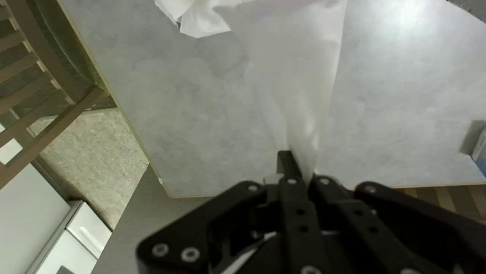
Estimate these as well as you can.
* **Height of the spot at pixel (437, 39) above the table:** 0.0 in
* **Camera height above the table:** 17.5 in
